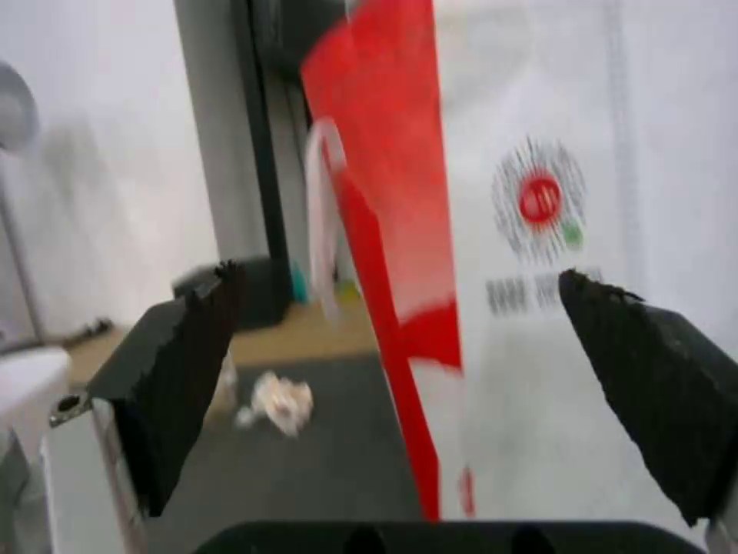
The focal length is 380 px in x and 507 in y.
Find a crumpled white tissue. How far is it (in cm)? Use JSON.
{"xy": [280, 402], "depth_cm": 45.4}
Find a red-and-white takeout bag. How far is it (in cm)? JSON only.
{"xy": [493, 231], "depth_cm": 19.5}
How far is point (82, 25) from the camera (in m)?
0.827
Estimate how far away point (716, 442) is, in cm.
7.2
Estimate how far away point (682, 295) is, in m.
0.187
